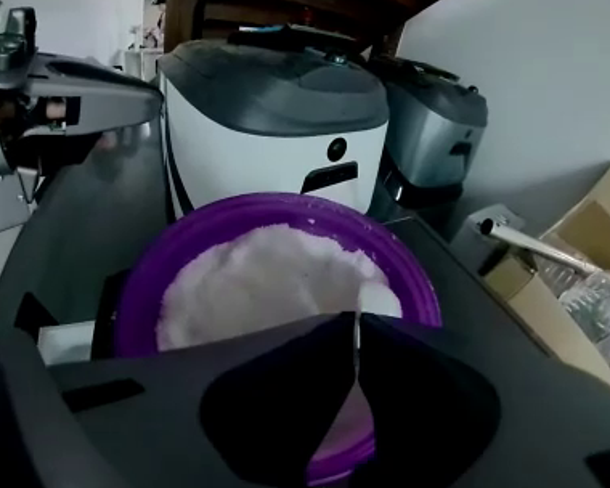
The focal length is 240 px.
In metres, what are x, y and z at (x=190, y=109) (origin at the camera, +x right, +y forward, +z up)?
(-0.209, 0.375, 0.220)

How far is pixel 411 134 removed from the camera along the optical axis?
751mm

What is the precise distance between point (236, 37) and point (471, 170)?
49.49 inches

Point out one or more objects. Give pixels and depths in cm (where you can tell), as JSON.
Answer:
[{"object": "thin white spoon", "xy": [355, 360]}, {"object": "purple bowl", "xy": [145, 283], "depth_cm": 13.7}]

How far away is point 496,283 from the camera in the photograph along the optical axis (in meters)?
0.436

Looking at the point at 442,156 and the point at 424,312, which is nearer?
the point at 424,312

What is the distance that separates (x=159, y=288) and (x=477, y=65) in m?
1.466

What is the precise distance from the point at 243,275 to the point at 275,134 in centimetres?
29.1

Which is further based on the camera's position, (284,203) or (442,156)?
(442,156)

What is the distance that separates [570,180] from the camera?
24.63 inches

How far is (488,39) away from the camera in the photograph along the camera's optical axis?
0.684 m

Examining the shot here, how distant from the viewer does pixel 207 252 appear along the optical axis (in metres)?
0.169

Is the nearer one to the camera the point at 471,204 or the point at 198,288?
the point at 198,288

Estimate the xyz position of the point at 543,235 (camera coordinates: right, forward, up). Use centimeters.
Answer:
(58.7, 43.0, -0.6)

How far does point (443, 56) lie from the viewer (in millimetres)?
949

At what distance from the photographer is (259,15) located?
3.582 feet

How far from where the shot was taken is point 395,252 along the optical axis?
162 millimetres

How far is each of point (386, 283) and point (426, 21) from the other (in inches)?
65.26
